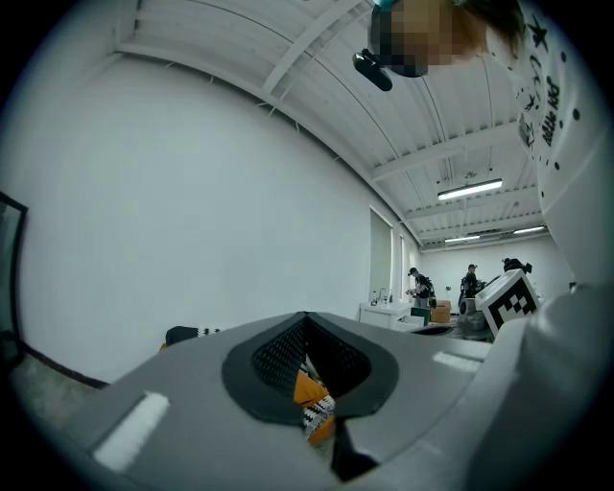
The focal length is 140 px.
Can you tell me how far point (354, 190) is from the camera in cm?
209.6

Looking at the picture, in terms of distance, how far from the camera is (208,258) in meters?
0.817

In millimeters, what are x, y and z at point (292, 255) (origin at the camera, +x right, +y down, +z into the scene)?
(-120, 111, 1231)

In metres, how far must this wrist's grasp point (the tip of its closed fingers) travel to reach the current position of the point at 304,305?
1.234

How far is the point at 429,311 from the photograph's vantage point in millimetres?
2140

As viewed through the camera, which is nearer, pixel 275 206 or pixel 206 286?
pixel 206 286

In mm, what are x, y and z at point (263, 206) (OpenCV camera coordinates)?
(-343, -289, 1117)

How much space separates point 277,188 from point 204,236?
2.366 feet

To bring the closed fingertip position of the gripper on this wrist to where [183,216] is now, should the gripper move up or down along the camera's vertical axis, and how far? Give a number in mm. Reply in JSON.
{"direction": "up", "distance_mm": 219}

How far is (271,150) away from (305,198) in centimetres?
58.1

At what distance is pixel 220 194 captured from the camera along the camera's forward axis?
2.978 ft

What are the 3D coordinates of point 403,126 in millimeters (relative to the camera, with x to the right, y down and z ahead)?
(1202, -1444, 1294)

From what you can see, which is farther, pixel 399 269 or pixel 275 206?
pixel 399 269

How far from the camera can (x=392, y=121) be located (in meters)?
1.281

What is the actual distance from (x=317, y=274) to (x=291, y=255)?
1.135 feet

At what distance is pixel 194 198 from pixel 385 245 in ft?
11.015

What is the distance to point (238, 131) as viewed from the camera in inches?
40.40

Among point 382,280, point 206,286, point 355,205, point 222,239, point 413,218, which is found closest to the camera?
point 206,286

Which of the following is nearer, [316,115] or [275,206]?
[275,206]

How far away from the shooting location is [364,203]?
2.226 metres

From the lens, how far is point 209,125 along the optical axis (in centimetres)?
86.1

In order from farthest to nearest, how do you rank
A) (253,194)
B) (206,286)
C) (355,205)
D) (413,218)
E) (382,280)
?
(413,218)
(382,280)
(355,205)
(253,194)
(206,286)

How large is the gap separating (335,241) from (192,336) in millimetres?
1511

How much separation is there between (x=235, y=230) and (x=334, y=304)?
1215 mm

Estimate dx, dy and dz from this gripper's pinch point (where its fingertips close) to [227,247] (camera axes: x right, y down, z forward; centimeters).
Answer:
(-53.6, -1.8, 79.7)

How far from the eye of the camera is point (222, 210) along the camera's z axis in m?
0.909

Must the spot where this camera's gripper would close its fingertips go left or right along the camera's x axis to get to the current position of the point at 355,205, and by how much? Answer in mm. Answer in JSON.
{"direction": "right", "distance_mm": 716}
